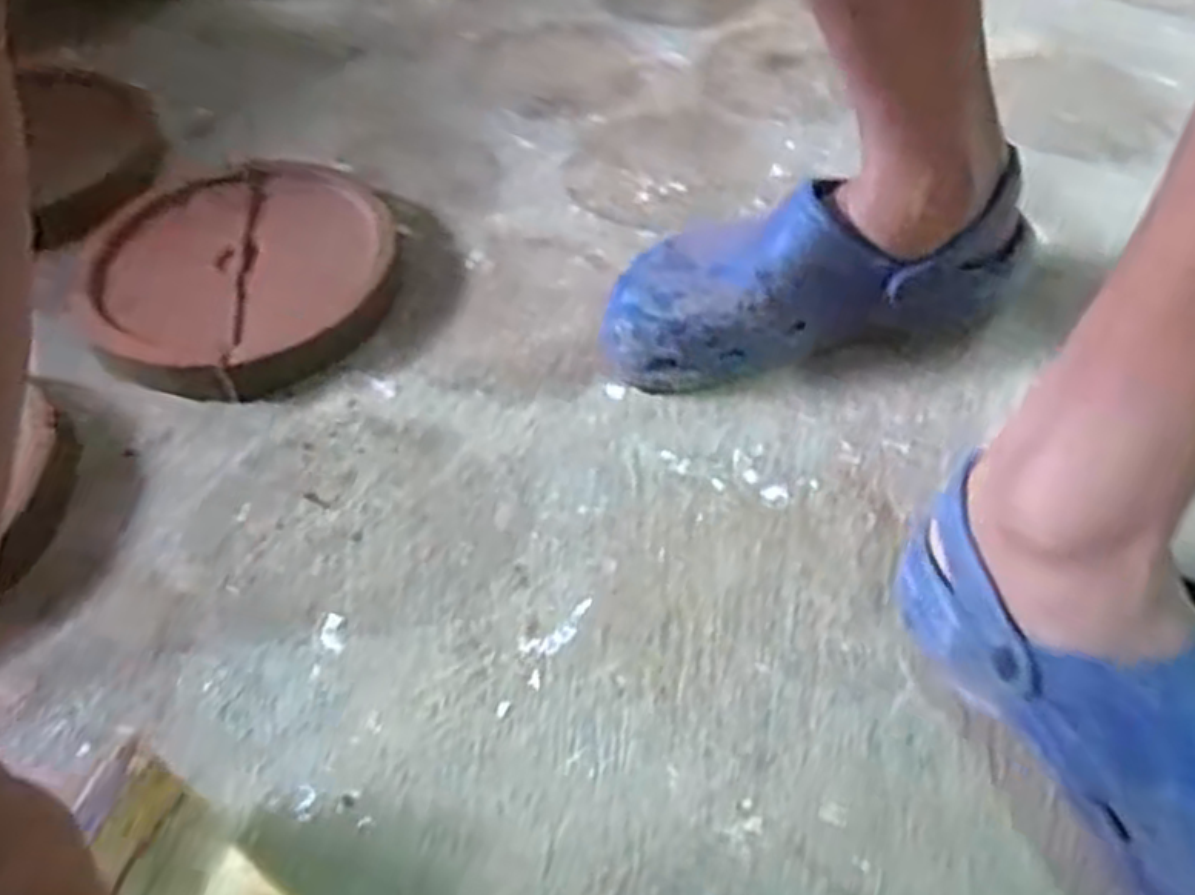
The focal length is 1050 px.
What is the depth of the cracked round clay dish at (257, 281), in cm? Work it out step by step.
Endpoints: (76, 283), (397, 283)
Real size ≈ 20.5 cm
Size in the image = 397 - 76 = 321 px
Distance = focal length × real size / size in the image = 1050 × 20.5 / 321 = 67.1 cm
